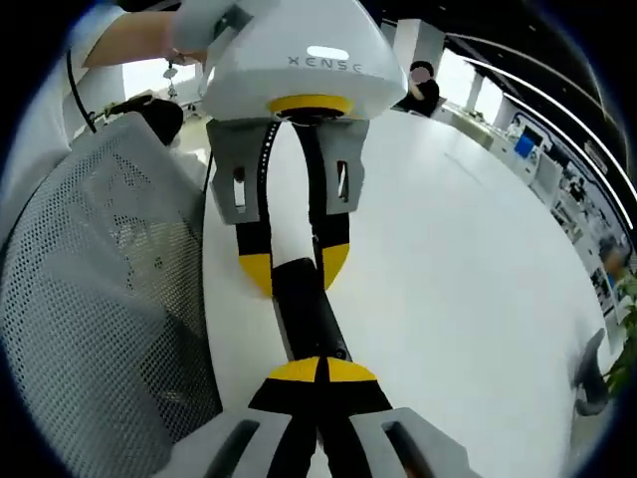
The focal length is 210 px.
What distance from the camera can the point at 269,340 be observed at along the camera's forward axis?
142 mm

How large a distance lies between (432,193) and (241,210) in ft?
0.987

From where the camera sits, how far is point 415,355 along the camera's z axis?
143mm

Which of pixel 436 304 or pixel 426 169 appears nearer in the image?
pixel 436 304

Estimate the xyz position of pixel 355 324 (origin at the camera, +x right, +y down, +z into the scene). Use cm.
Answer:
(2.8, 5.4, 15.7)

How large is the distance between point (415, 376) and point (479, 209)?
0.325 meters

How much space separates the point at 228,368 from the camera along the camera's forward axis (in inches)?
4.89

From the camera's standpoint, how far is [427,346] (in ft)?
0.487

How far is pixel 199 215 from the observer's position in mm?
222

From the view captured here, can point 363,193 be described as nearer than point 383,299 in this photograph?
No

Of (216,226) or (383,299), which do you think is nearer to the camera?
(383,299)

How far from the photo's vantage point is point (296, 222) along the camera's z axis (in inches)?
8.59

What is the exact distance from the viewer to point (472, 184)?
35.9cm

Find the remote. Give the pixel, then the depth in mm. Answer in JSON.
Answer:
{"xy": [309, 319], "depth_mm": 143}

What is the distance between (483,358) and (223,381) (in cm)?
22.8

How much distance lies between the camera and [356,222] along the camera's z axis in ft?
0.748

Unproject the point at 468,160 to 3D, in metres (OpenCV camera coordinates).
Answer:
(0.452, -0.289, 0.472)

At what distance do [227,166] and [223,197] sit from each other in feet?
0.059
